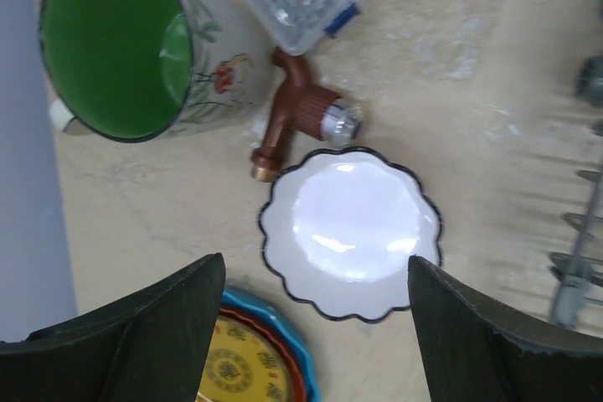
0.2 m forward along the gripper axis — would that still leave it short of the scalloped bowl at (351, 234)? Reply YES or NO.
NO
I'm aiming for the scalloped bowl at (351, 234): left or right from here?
right
